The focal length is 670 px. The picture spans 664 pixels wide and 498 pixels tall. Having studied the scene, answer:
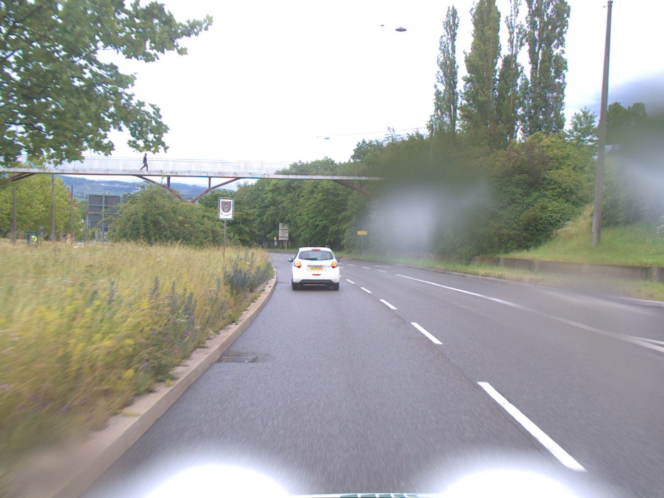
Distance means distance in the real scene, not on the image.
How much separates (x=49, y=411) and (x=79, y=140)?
797 centimetres

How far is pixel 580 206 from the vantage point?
38.3 m

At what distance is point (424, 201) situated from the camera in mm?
55965

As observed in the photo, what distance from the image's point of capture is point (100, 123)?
12.5 metres

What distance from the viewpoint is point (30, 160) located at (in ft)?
47.7

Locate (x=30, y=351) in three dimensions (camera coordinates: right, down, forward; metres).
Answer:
(-2.26, 0.73, 5.13)

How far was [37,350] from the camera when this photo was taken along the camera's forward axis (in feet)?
17.0

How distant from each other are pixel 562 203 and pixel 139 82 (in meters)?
30.8

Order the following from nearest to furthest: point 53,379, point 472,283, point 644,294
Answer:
point 53,379
point 644,294
point 472,283

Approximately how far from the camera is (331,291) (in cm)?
2363

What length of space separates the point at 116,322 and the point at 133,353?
462 millimetres

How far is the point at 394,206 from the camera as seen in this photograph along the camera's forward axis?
57.7 m

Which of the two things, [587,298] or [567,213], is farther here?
[567,213]

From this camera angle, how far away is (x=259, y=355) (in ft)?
31.6

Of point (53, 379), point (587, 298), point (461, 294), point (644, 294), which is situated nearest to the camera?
point (53, 379)

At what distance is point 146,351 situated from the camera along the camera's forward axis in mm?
7070

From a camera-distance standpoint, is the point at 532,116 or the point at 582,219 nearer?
the point at 582,219

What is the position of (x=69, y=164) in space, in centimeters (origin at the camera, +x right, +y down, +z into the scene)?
(-579, -176, 1499)

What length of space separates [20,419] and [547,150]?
145 ft

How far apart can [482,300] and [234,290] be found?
7.76 m

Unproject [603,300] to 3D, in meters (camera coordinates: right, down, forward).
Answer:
(8.11, 1.46, 19.70)

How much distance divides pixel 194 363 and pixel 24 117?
7657 mm
